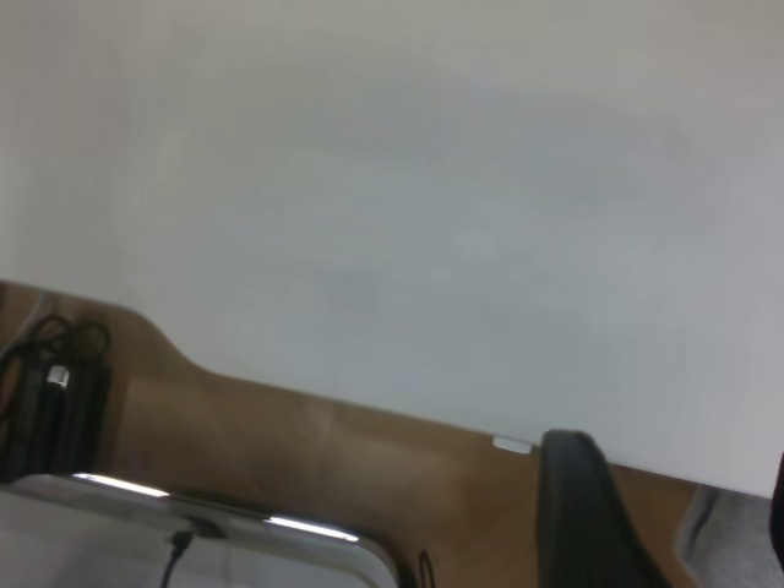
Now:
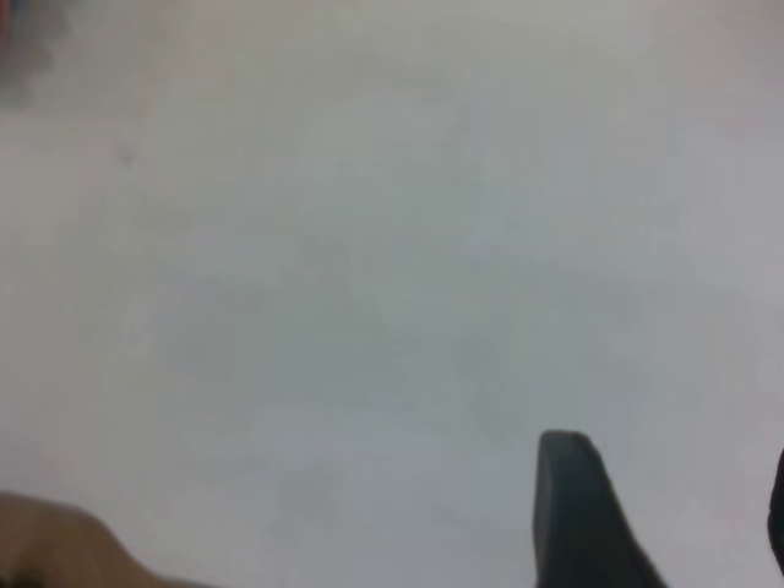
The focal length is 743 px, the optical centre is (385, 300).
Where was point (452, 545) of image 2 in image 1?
[505, 358]
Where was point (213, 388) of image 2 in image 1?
[252, 193]
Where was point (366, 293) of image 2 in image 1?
[417, 81]
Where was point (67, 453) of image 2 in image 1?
[108, 261]
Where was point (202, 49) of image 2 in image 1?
out of view
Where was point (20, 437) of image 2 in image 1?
[57, 244]
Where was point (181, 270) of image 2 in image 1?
[206, 53]
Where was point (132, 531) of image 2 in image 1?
[183, 339]
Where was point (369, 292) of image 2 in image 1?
[419, 79]
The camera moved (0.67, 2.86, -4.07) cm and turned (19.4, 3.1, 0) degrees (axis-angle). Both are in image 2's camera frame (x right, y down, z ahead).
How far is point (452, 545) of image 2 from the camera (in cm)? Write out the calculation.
In image 1: (505, 358)
Lens distortion: small
Without the rotation = (505, 358) rotated by (-19.4, -3.1, 0) degrees = (473, 627)
Shift in y = 627 - 545 = 82 px
Pixels from centre = 627 - 300 = 327 px
Depth = (focal length * move down - pixels from centre * move ahead) / shift = (743 * 2.86 - 327 * (-4.07)) / 82 = (2124.98 - (-1330.89)) / 82 = 3455.87 / 82 = 42.1 cm
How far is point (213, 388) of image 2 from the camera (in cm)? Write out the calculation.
In image 1: (252, 193)
Lens distortion: small
Without the rotation = (252, 193) rotated by (-19.4, -3.1, 0) degrees = (208, 447)
Shift in y = 447 - 388 = 59 px
Pixels from centre = 447 - 300 = 147 px
Depth = (focal length * move down - pixels from centre * move ahead) / shift = (743 * 2.86 - 147 * (-4.07)) / 59 = (2124.98 - (-598.29)) / 59 = 2723.27 / 59 = 46.2 cm
